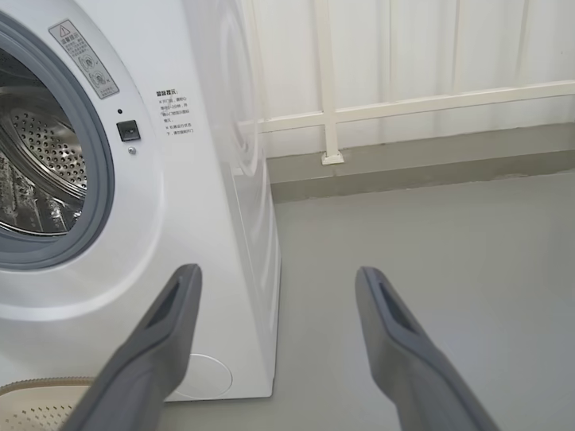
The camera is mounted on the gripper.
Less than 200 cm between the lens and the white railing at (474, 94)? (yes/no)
yes

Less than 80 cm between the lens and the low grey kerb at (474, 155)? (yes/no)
no

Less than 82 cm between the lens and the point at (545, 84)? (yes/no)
no

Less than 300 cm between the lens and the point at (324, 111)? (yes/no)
yes

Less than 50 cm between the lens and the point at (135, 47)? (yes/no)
yes

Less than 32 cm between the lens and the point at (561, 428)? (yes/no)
no

